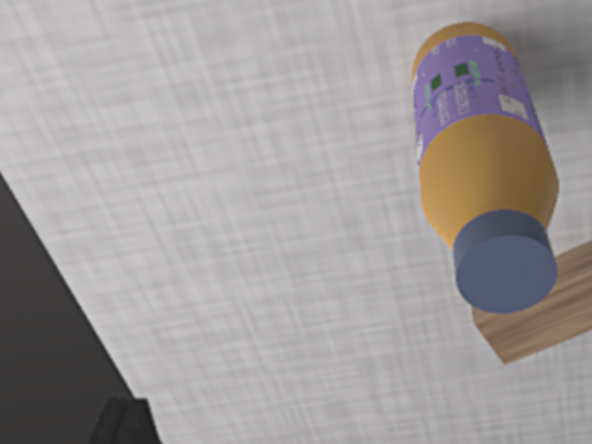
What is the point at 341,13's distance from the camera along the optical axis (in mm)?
319

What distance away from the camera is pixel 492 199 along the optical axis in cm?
22.2

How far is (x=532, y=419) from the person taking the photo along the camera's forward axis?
459mm

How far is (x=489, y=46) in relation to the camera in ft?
0.967

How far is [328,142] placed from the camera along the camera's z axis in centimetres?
35.7

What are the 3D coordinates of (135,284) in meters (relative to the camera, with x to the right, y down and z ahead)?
(-0.085, 0.034, 0.420)

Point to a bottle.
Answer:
(485, 168)

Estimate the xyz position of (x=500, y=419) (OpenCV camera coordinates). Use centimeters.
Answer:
(12.9, 12.5, 46.1)

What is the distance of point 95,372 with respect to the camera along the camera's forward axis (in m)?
0.465

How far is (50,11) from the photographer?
33.4 centimetres

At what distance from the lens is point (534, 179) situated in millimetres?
229
